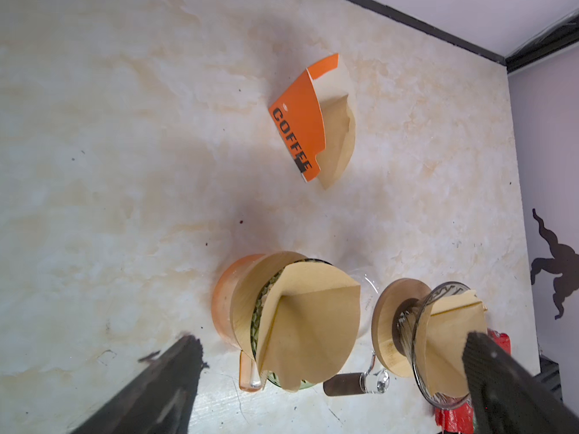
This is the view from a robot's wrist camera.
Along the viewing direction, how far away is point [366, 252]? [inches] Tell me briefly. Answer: Point [366, 252] has a depth from the camera of 17.9 inches.
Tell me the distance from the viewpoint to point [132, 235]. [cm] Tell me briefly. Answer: The distance between the lens and point [132, 235] is 34.2 centimetres.
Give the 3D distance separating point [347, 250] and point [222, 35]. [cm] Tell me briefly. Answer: From point [347, 250] to point [222, 35] it is 33.3 centimetres.
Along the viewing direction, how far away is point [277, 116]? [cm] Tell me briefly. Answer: From where the picture was taken, point [277, 116] is about 38.8 centimetres away.
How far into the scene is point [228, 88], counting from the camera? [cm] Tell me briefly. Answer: In camera coordinates, point [228, 88] has a depth of 38.3 centimetres.
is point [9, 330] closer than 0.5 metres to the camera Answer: Yes.
